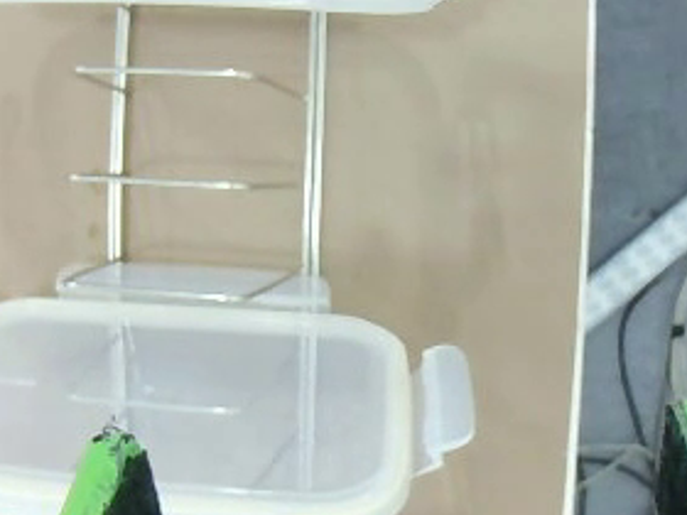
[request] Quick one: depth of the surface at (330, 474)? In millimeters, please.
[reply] 274
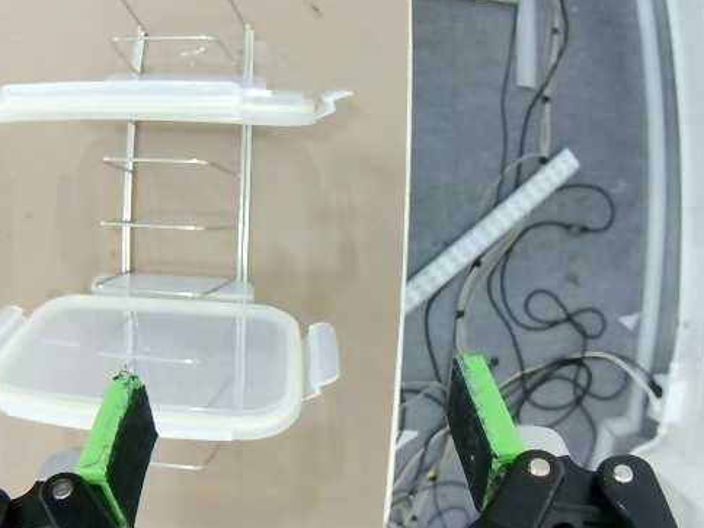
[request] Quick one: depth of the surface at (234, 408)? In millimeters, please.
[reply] 261
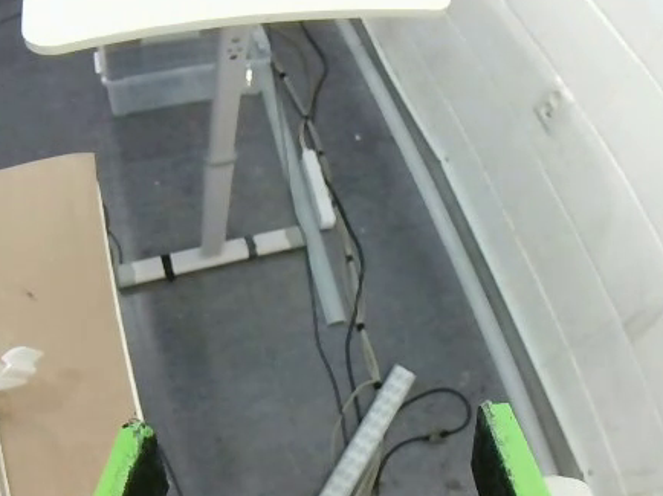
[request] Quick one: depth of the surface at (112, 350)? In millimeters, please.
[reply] 419
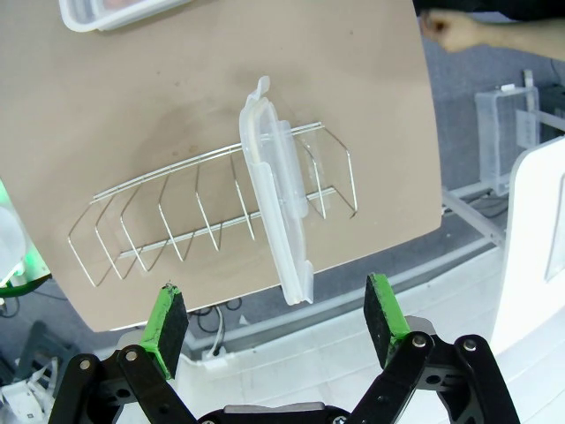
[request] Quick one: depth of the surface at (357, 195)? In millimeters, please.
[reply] 420
